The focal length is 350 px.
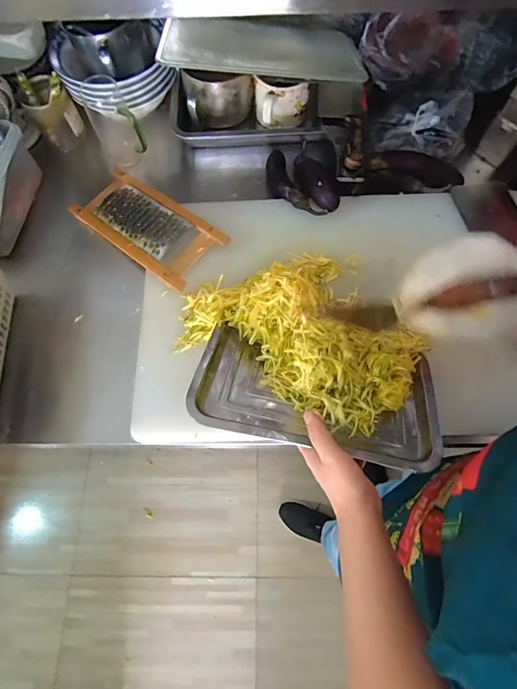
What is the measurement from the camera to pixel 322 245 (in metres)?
0.583

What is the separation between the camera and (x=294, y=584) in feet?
3.780

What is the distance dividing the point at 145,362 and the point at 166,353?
3.2cm

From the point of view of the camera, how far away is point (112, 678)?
3.540 ft

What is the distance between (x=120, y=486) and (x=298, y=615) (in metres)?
0.730

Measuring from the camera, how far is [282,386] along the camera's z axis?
1.498 ft

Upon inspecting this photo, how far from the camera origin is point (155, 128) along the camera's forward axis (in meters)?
0.715

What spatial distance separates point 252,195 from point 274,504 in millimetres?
964

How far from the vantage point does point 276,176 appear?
2.047 feet

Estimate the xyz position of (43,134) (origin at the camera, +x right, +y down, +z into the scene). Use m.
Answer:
(-0.417, -0.408, 0.688)

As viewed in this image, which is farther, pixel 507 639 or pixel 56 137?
pixel 56 137

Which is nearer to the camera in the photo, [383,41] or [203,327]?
[203,327]

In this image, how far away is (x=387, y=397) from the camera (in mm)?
441

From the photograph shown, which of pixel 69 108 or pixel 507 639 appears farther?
pixel 69 108

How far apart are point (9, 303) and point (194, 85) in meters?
0.491

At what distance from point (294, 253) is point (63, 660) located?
1.401 m

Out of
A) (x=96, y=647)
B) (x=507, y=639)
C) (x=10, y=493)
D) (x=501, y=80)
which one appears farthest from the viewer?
(x=10, y=493)

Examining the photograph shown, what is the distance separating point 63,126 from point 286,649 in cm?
151.7

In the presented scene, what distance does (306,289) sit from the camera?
1.645ft

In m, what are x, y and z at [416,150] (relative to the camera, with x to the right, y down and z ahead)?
(0.283, -0.347, 0.634)

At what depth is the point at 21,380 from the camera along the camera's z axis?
21.76 inches

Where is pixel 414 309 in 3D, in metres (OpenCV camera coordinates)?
(0.131, -0.030, 0.300)

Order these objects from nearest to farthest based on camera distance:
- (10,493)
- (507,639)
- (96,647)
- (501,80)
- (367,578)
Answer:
(507,639), (367,578), (501,80), (96,647), (10,493)
